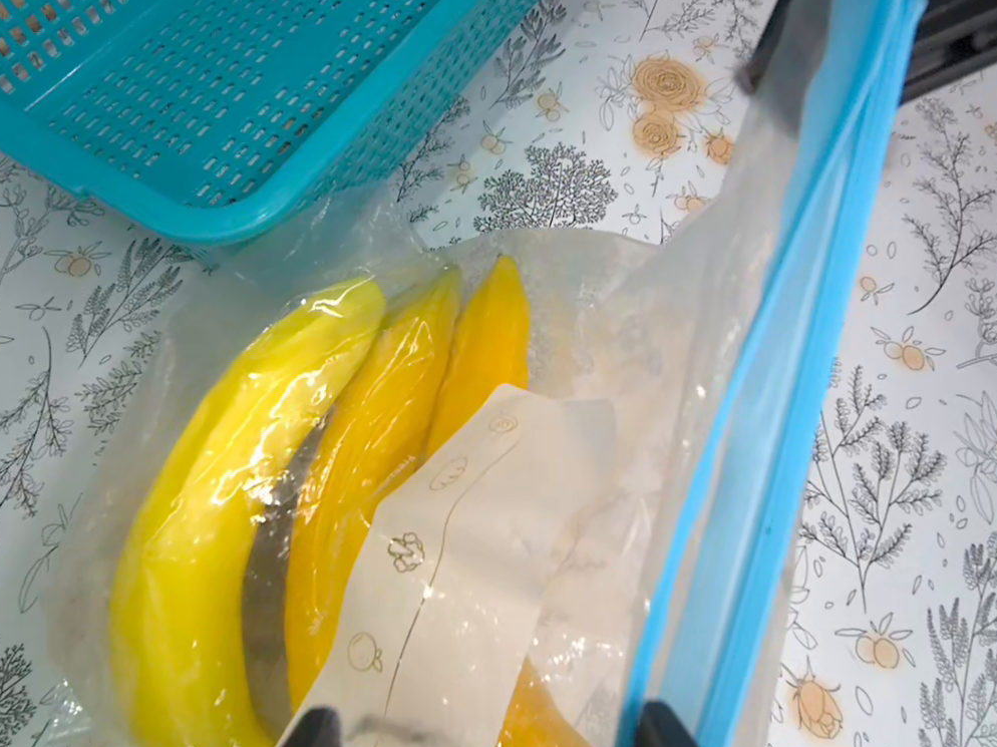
If one sentence says the banana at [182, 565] is not left of centre and another says the banana is not right of centre, which sentence is wrong, the first or the second?
Options: the second | the first
Answer: the first
In a selfie-style mirrored version of this photo, is the banana on the left side?
Options: yes | no
Answer: no
